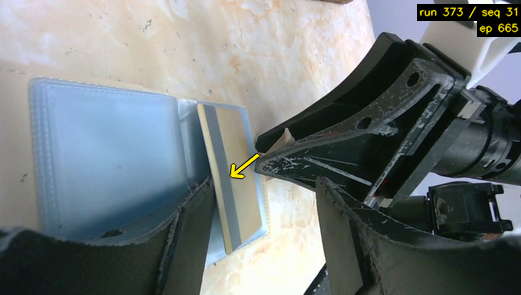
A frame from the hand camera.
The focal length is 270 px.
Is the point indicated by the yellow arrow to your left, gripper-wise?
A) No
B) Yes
B)
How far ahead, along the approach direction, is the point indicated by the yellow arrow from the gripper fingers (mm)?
13 millimeters.
